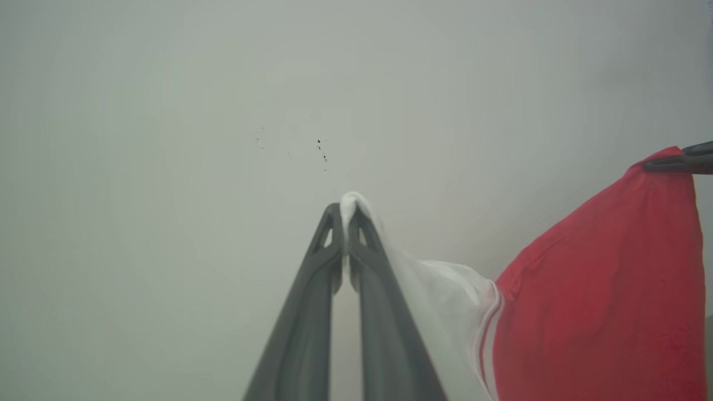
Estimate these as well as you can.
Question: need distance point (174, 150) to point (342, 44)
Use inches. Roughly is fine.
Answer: I get 13 inches.

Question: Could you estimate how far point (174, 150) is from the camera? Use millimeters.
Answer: The depth is 427 millimeters.

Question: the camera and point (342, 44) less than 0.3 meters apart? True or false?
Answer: false

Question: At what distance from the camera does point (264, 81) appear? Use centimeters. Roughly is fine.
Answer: Approximately 43 centimeters.

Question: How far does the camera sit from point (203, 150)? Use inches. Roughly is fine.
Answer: Depth: 17 inches.

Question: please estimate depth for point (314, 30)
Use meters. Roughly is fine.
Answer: About 0.44 meters.

